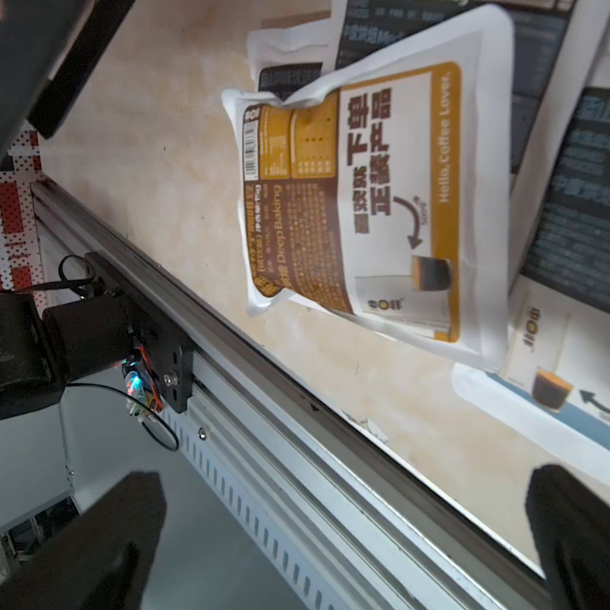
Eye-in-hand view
Ignoring left-right and up-down, how far ahead of the fingers along the approach axis is the brown-orange pouch at x=382, y=201?
Options: 10.9 cm | 4.1 cm | 6.7 cm | 17.8 cm
6.7 cm
wrist cam: the brown-orange pouch at x=382, y=201 above or below the jaws' center line, how far
Options: up by 4.8 cm | down by 4.8 cm
up by 4.8 cm
Is the brown-orange pouch at x=382, y=201 further left than the gripper is?
Options: No | Yes
No
